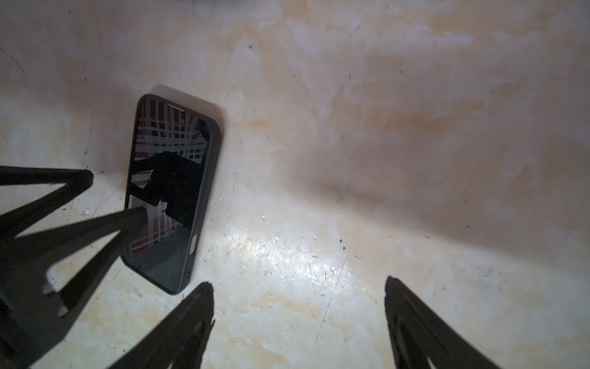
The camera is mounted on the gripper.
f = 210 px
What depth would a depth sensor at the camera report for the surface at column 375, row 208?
The depth is 13.6 centimeters.
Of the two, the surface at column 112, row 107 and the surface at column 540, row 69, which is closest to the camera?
The surface at column 540, row 69 is nearer the lens.
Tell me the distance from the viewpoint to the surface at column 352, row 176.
13.7 centimeters, roughly.
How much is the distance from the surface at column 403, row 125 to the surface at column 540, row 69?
roughly 6.8 centimeters
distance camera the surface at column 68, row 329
I'd say 12.2 centimeters.
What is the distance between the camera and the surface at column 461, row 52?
Close to 11.3 centimeters.
